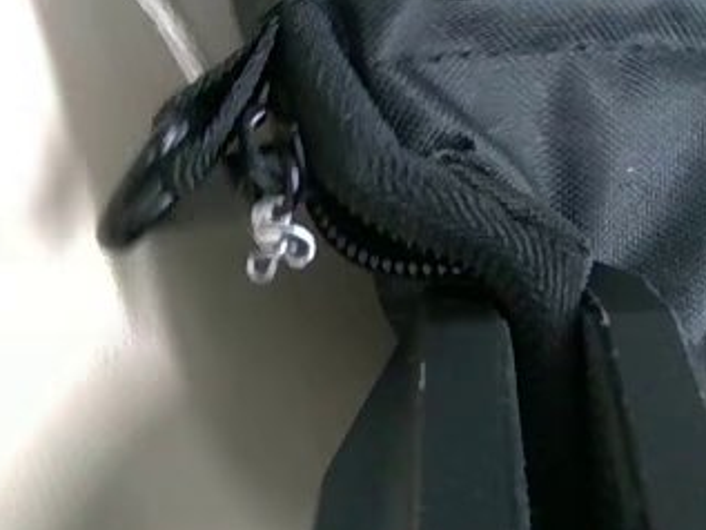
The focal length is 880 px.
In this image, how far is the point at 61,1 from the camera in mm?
120

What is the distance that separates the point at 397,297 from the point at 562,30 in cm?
4.7

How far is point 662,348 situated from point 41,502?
6.9cm

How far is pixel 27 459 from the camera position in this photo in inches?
4.00

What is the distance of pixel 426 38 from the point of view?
10.0cm

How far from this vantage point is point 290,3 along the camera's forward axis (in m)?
0.098

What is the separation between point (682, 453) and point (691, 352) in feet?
0.043

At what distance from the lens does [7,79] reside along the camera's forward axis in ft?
0.376

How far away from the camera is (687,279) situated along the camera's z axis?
0.374ft

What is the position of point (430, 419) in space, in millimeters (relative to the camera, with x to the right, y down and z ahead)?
(6, 11, 66)

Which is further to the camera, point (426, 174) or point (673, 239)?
point (673, 239)

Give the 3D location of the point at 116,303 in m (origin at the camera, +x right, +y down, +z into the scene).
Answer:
(-0.029, 0.005, 0.111)

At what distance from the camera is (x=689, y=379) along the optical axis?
0.068 metres

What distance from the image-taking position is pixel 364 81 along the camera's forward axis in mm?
98

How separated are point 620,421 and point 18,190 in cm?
7.8

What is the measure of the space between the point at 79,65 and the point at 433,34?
0.049m

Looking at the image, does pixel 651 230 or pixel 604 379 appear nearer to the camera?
pixel 604 379

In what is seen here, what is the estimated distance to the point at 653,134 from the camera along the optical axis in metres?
0.115

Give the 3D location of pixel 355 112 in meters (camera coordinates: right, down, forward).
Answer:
(0.000, -0.016, 0.089)
